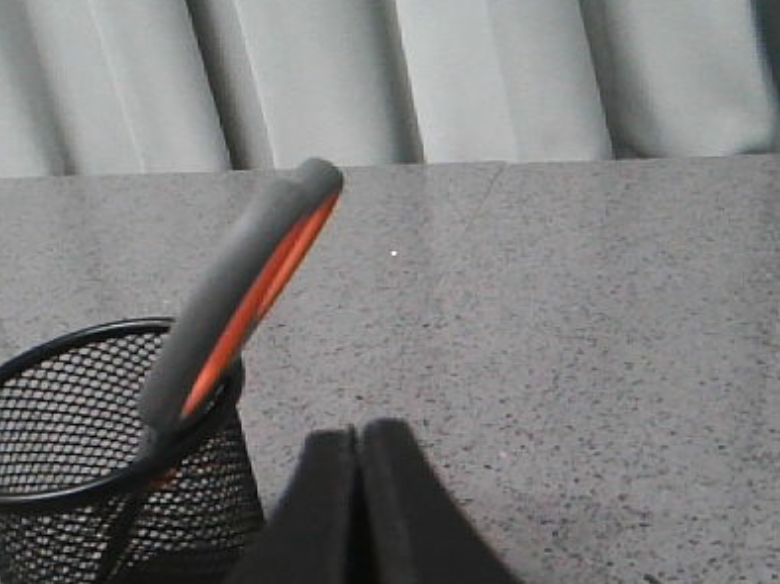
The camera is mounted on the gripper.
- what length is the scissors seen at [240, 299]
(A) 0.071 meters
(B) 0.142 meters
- (A)
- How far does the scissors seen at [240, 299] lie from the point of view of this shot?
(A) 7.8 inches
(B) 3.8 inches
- (A)
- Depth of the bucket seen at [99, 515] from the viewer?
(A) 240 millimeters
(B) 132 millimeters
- (A)
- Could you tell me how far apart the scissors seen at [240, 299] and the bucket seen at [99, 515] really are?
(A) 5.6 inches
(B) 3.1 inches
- (B)
